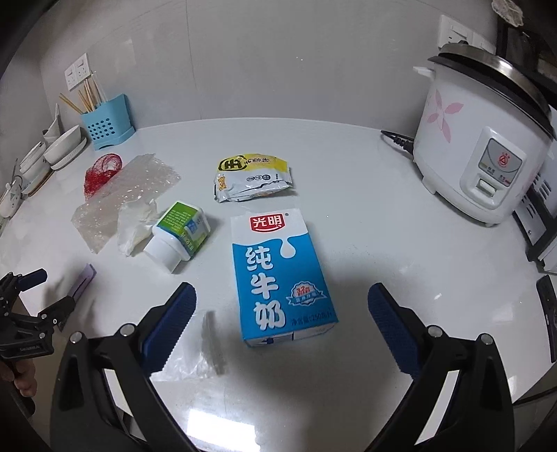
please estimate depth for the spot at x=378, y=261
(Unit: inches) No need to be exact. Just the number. 8
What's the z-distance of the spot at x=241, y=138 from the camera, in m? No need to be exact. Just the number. 0.38
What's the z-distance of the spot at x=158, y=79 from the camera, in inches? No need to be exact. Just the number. 14
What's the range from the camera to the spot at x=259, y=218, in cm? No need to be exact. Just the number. 19
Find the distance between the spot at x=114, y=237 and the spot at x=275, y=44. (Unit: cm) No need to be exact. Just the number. 44
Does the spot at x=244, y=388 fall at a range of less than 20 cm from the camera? yes
